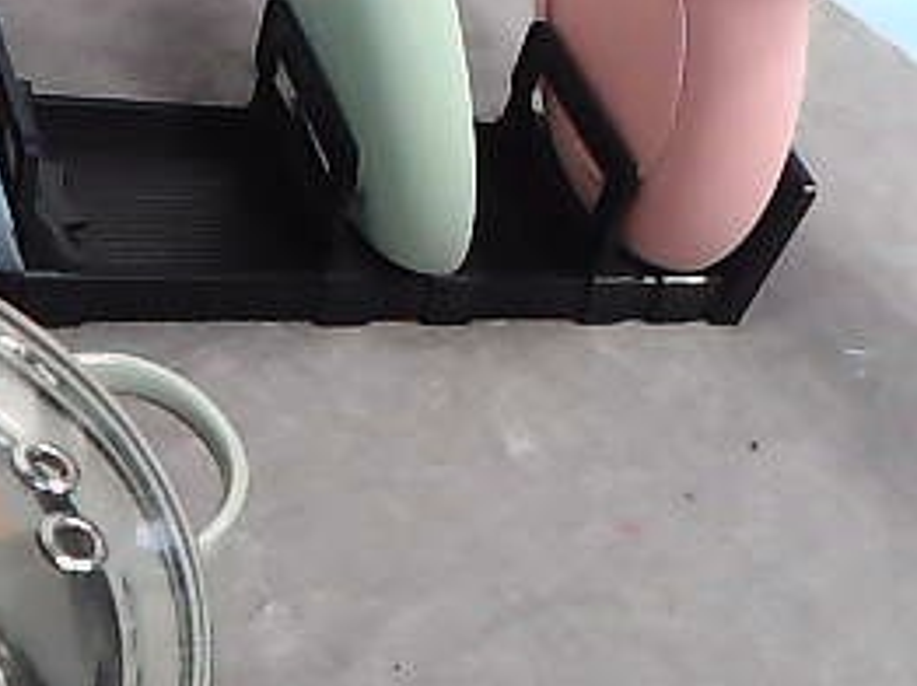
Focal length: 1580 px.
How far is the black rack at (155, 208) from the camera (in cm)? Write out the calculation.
Physical span ≈ 11.8 cm
Edge pixels: (265, 317), (298, 24)
Span in pixels = sqrt((298 - 265)^2 + (317 - 24)^2) = 295 px
Depth = focal length * physical span / span in pixels = 1580 * 11.8 / 295 = 63.2 cm
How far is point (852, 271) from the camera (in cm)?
81.5
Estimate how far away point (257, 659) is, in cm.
53.7
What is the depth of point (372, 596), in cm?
57.0
